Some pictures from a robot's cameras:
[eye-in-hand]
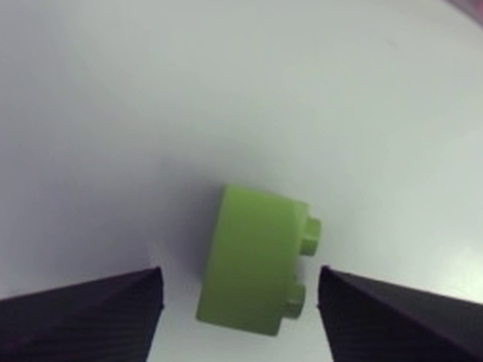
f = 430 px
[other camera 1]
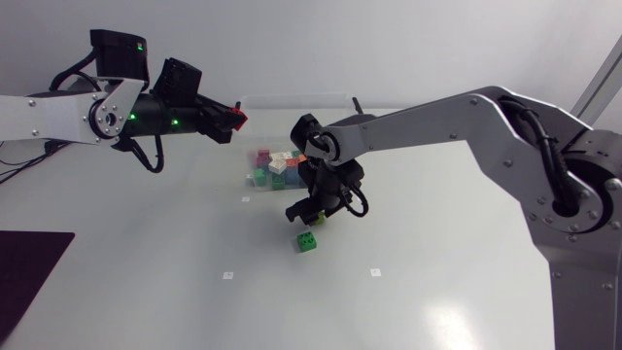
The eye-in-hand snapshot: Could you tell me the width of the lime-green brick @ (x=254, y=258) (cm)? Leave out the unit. 2.1
